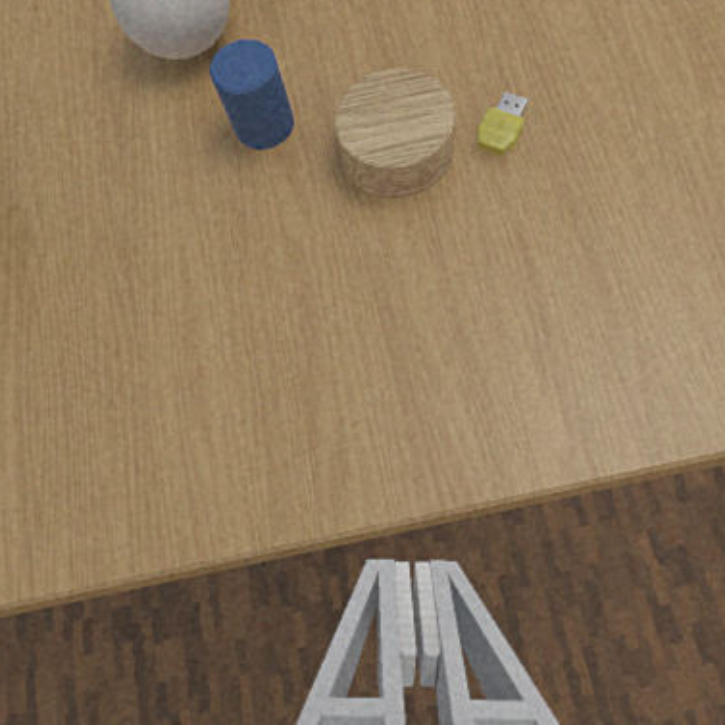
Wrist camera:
how far is the cylinder near <252, 93> in front of gripper along the direction its pointing
[meters]
=> 0.244 metres
Which side of the fingers is the spot at pixel <614, 300> on, and how far over (meters)?
=> Right 0.101 metres
How far is the cylinder near <395, 131> beyond where the jaws currently end, along the gripper axis (meters)?
=> 0.239 metres
How far is the plug near <502, 125> beyond where the jaws currently end, along the gripper axis (meters)?
=> 0.256 metres
how far left or right do the fingers have to go to be in line with the plug near <502, 125>
[meters]
=> Right 0.059 metres
is the cylinder near <252, 93> left of the jaws
Yes or no?
=> Yes
